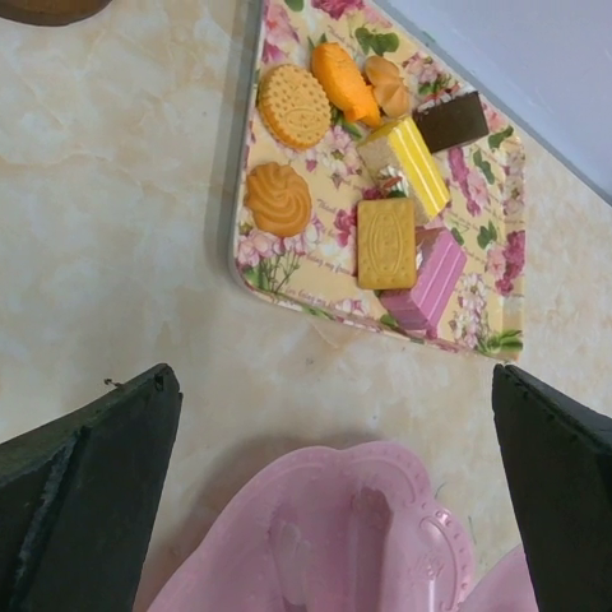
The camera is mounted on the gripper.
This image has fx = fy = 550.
the rectangular biscuit located at <386, 216> vs the swirl cookie located at <278, 191> closest: the swirl cookie
estimated 3D distance, the yellow cake slice located at <394, 152> to the rectangular biscuit located at <386, 216>: 0.040 meters
estimated width of the swirl cookie located at <278, 191>: 0.037 meters
the rectangular biscuit located at <386, 216> actual length: 0.056 meters
the rectangular biscuit located at <386, 216>_width: 0.035 meters
